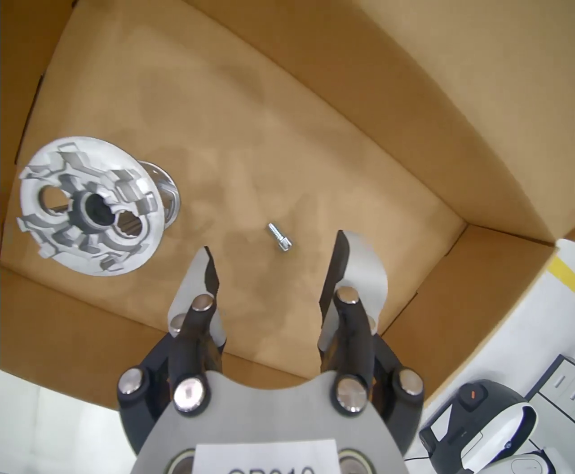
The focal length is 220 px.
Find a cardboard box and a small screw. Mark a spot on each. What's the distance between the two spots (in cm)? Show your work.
Cardboard box: pixel (358, 133), depth ~ 13.7 cm
Small screw: pixel (280, 239), depth ~ 14.8 cm
Offset across the image ~ 8.7 cm
Depth offset = 14.8 - 13.7 = 1.1 cm
Straight-line distance = sqrt(offset across the image**2 + depth offset**2) = sqrt(8.7**2 + 1.1**2) = 8.8 cm
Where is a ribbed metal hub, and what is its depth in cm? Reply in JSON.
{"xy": [90, 216], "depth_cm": 8.3}
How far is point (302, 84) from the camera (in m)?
0.123
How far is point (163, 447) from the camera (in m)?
0.047
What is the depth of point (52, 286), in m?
0.145
